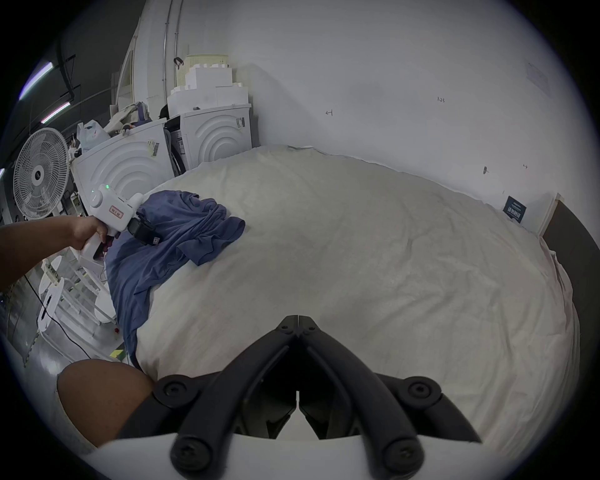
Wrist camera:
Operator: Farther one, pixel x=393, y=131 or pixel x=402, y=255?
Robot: pixel x=393, y=131
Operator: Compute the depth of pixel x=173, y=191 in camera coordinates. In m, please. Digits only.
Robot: 0.554
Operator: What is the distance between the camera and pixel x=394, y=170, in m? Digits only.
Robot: 0.755
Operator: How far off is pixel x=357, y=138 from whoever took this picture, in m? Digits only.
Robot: 0.905
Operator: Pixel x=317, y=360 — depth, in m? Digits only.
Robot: 0.066
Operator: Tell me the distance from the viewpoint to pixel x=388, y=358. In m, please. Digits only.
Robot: 0.178
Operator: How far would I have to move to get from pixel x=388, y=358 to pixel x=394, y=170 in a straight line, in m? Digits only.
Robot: 0.839
